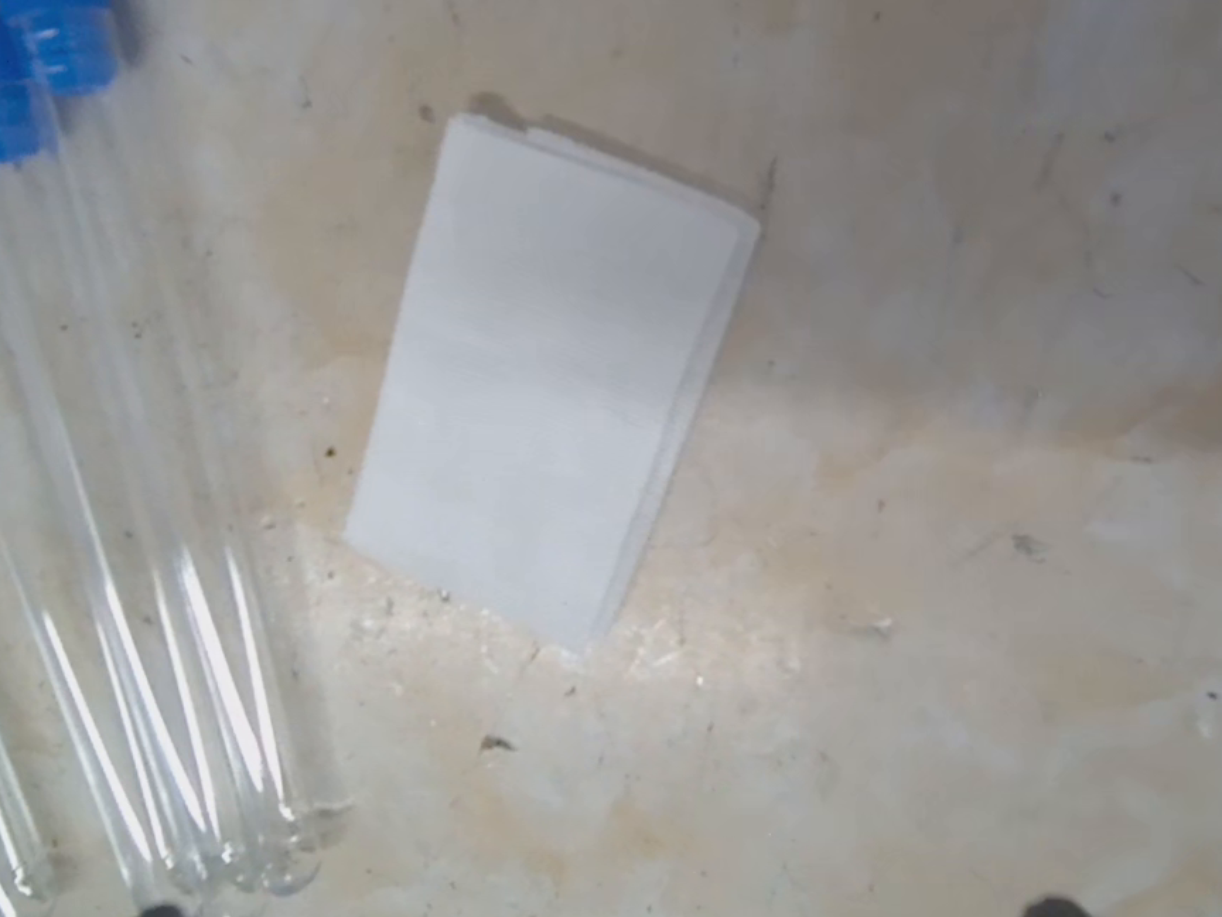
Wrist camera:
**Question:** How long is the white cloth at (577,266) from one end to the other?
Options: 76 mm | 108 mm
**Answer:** 76 mm

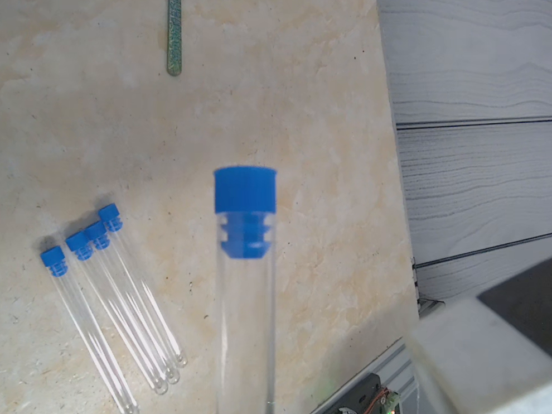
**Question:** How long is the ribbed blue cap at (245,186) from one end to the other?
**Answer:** 13 mm.

